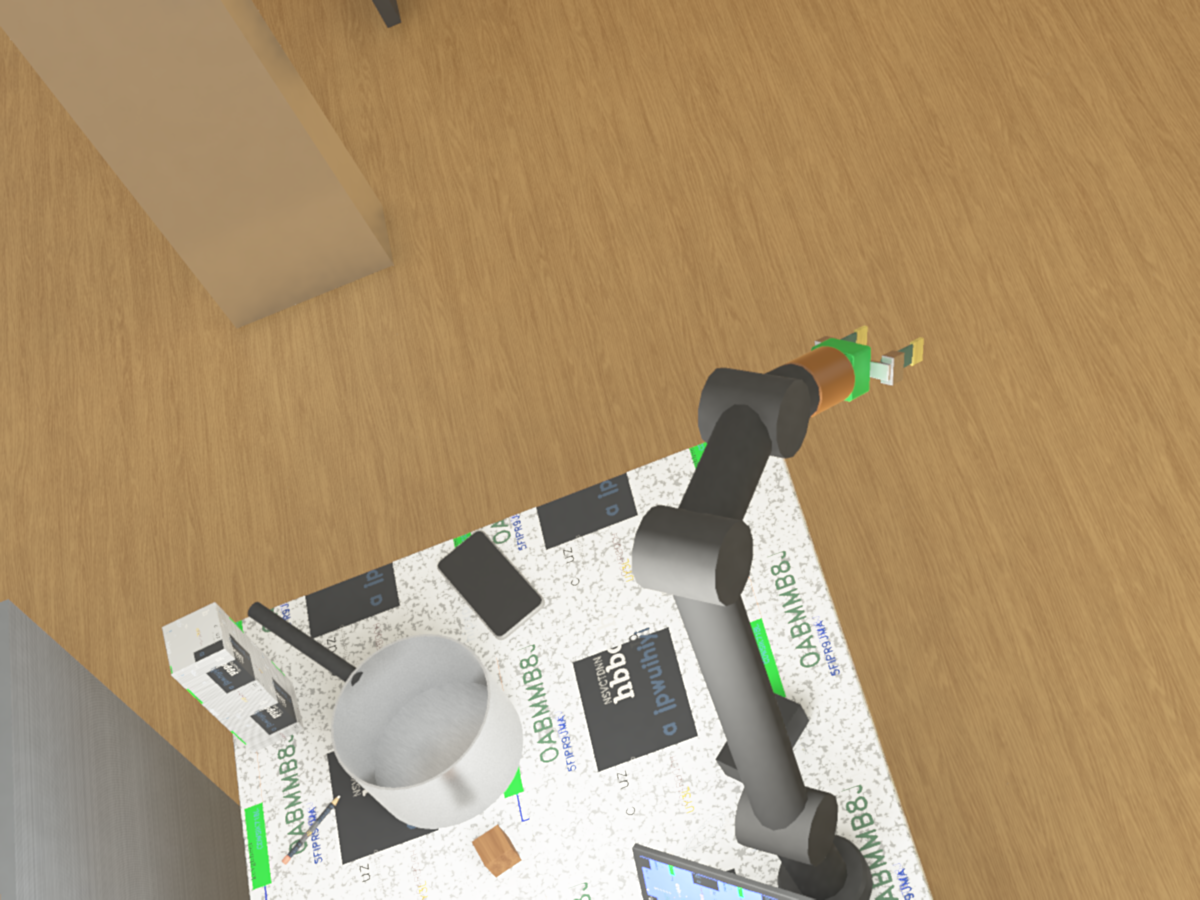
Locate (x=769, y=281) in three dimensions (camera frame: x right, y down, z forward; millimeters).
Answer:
(292, -290, 3523)

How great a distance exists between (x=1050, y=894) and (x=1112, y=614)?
43.4 centimetres

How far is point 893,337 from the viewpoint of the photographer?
336.8cm

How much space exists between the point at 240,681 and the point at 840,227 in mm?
1539

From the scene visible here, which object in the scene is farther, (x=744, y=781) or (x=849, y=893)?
(x=849, y=893)

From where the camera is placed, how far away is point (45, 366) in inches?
158.04

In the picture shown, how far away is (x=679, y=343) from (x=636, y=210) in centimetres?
33.5

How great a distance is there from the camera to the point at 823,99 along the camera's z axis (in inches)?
146.46

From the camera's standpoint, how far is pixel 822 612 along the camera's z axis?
238.9 cm

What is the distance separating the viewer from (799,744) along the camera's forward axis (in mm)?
2303

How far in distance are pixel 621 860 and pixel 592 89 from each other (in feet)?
6.591

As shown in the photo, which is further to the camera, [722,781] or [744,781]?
[722,781]

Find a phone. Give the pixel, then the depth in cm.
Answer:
(491,585), 255.9 cm

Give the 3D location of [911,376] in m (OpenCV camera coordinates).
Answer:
(0.504, -0.119, 3.312)

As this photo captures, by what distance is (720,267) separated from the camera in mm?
3577

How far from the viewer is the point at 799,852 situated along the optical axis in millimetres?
2018

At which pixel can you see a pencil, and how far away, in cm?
(309, 831), 244.6 cm

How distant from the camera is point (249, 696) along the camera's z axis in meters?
2.458

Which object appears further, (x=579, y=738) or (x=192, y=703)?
(x=192, y=703)
